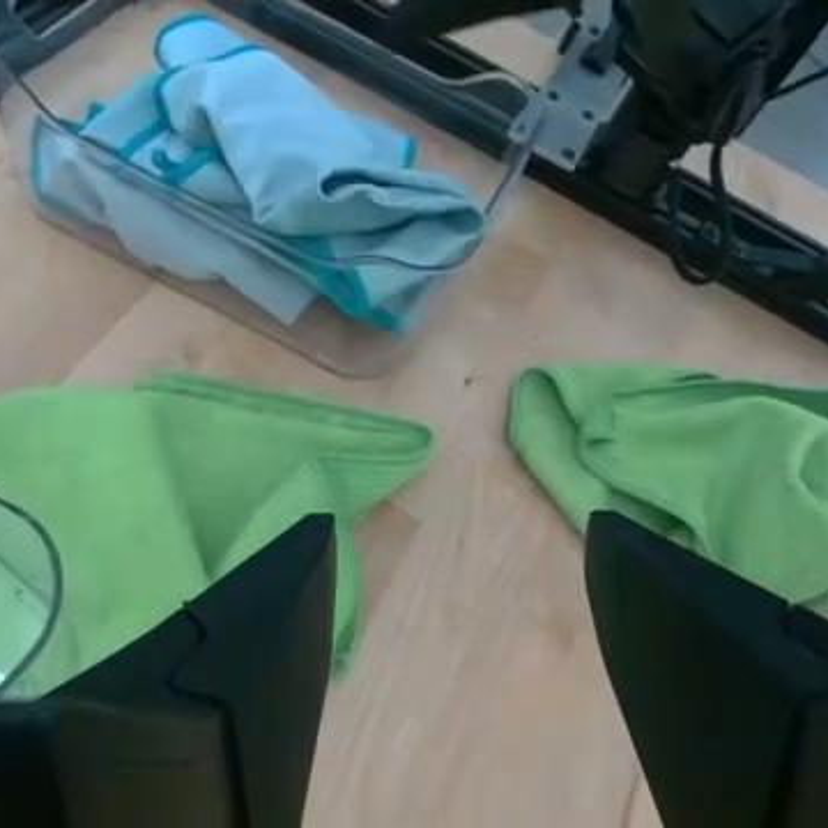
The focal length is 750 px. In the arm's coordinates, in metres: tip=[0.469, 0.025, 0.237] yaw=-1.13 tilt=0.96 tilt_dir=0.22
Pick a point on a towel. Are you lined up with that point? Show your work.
Towel: at (224, 134)
Where the gripper would land if lowered straight down: (256, 776)
Offset right in the picture ~ -0.054 m
Offset up in the picture ~ 0.272 m
Picture right, in the arm's axes = (cos(yaw), sin(yaw)) = (cos(-1.13), sin(-1.13)) = (0.427, -0.904)
Picture up, in the arm's axes = (-sin(yaw), cos(yaw)) = (0.904, 0.427)
Move = offset right * picture right + offset up * picture up = -0.054 * (0.427, -0.904) + 0.272 * (0.904, 0.427) = (0.223, 0.165) m
Goal = tip + move = (0.469, 0.025) + (0.223, 0.165) = (0.692, 0.190) m
Distance to move = sqrt(0.223**2 + 0.165**2) = 0.277 m
Lined up (within 0.02 m)? 0.277 >= 0.02, so no
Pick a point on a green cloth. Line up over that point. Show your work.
Green cloth: at (750, 468)
Where the gripper would land if lowered straight down: (256, 776)
Offset right in the picture ~ 0.233 m
Offset up in the picture ~ 0.145 m
Picture right, in the arm's axes = (cos(yaw), sin(yaw)) = (cos(-1.13), sin(-1.13)) = (0.427, -0.904)
Picture up, in the arm's axes = (-sin(yaw), cos(yaw)) = (0.904, 0.427)
Move = offset right * picture right + offset up * picture up = 0.233 * (0.427, -0.904) + 0.145 * (0.904, 0.427) = (0.231, -0.149) m
Goal = tip + move = (0.469, 0.025) + (0.231, -0.149) = (0.700, -0.124) m
Distance to move = sqrt(0.231**2 + (-0.149)**2) = 0.275 m
Lined up before the move (within 0.02 m)? 0.275 >= 0.02, so no
